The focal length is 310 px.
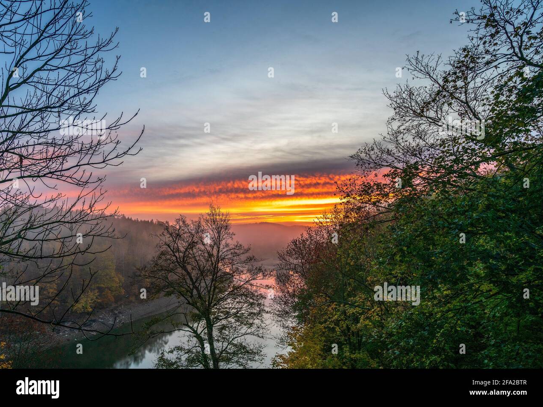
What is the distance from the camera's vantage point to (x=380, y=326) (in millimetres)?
14256

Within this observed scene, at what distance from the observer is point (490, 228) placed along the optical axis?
7.49 meters

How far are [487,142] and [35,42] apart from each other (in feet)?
31.7

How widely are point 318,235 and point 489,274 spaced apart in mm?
19128

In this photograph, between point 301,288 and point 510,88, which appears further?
point 301,288

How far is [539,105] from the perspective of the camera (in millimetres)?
7194

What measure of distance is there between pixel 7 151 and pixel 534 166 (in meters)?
10.8

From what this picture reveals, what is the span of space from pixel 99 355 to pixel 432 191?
1469 inches

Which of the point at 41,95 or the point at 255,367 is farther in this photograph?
the point at 255,367

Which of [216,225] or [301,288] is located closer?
[216,225]

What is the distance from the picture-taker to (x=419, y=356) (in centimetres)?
868

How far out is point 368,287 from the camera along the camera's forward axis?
1526 cm

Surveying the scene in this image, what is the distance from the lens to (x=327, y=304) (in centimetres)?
1906

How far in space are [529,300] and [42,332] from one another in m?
32.9

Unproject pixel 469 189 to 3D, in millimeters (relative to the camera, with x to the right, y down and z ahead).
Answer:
(4967, -363, 7733)

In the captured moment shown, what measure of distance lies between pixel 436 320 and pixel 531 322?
266cm

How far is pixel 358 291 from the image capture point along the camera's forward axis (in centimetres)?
1790

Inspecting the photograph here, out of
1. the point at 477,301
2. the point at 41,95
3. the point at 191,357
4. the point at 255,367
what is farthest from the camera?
the point at 255,367

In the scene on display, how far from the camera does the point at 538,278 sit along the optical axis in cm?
687

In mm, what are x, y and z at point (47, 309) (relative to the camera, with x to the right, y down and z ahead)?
(-30199, 14321, 41445)

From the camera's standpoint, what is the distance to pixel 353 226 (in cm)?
1146

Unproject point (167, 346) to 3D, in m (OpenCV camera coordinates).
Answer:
(-12.46, 17.21, 37.06)

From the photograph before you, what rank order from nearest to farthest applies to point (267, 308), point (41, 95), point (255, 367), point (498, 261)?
point (41, 95), point (498, 261), point (255, 367), point (267, 308)
